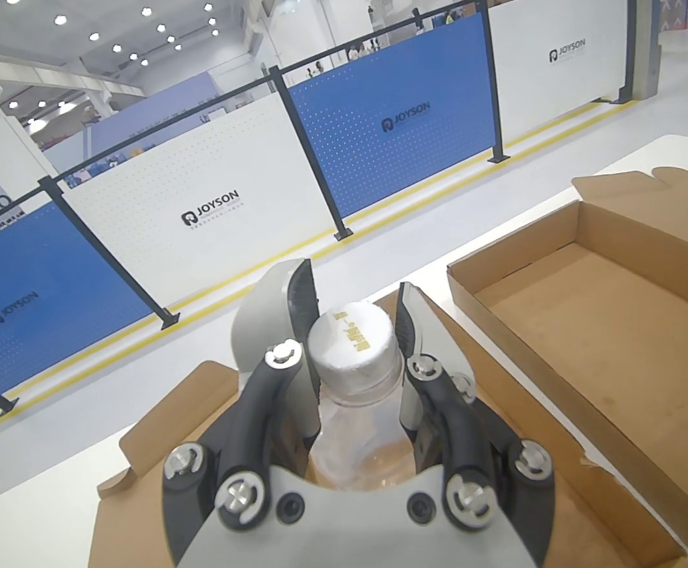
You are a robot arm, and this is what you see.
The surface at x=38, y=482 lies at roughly 440 mm from the camera.
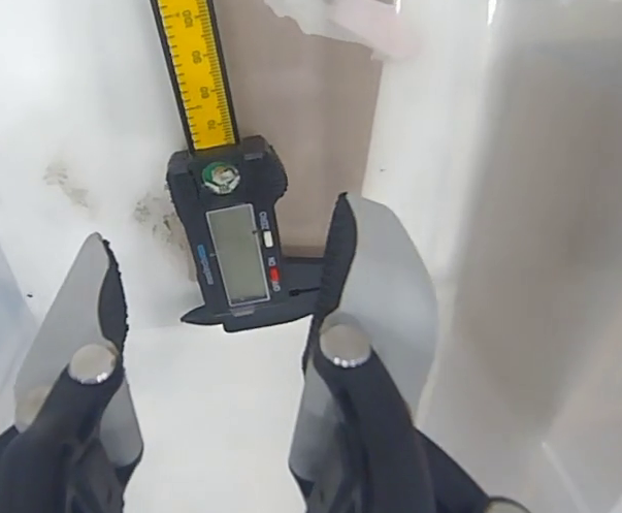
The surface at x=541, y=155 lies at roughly 147 mm from the camera.
